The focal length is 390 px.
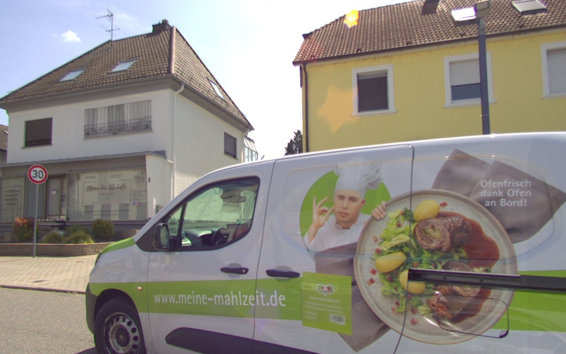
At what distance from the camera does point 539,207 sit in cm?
176

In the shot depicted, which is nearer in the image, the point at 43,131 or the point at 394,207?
the point at 394,207

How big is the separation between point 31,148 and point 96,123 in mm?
4282

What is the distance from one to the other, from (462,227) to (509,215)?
0.20 meters

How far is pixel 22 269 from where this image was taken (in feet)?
31.3

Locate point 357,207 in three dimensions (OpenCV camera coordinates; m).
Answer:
(0.42, 0.17, 2.23)

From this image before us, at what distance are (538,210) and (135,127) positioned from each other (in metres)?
18.3

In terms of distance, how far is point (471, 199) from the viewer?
1.92 m

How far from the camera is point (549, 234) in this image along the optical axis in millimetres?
1713

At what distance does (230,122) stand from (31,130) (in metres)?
10.8

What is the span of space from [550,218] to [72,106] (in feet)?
69.6

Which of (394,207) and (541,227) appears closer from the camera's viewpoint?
(541,227)

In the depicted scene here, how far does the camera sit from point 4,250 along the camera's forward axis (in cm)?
1263

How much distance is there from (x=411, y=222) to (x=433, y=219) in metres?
0.10

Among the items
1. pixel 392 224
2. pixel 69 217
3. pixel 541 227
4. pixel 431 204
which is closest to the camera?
pixel 541 227

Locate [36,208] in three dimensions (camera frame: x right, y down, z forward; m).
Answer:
(-12.36, 1.54, 18.58)

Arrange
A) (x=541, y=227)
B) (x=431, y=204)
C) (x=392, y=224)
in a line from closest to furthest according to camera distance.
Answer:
(x=541, y=227) < (x=431, y=204) < (x=392, y=224)

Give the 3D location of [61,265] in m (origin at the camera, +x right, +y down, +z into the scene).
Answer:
(-6.09, 2.36, 10.19)

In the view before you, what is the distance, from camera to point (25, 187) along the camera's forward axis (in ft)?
59.4

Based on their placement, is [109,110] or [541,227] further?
[109,110]

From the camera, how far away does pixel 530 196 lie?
1.79 meters

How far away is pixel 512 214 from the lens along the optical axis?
5.94 ft

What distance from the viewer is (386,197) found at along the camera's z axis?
215 centimetres
